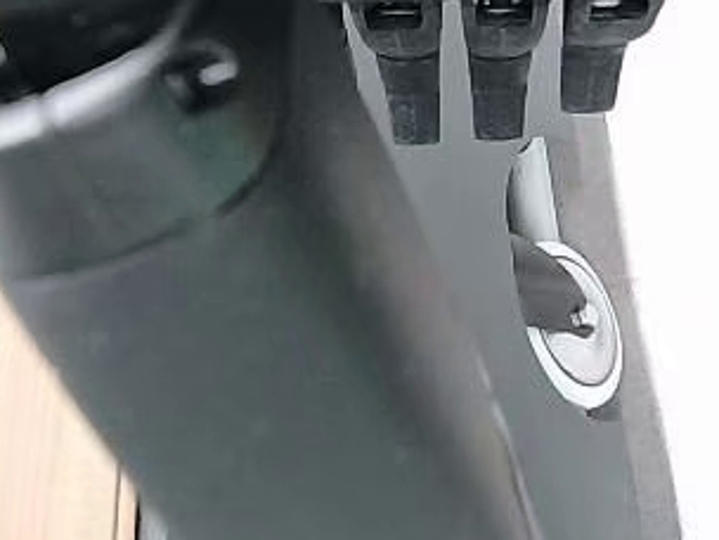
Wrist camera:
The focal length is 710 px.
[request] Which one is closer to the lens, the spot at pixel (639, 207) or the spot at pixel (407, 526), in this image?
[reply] spot at pixel (407, 526)
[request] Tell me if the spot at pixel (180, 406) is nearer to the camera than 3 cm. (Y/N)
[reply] N
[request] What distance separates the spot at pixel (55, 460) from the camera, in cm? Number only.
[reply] 32.4
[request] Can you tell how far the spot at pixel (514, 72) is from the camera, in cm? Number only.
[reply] 14.8
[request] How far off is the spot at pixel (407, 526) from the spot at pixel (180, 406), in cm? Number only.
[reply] 2.8
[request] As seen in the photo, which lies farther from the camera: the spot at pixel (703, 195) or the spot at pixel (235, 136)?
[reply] spot at pixel (703, 195)
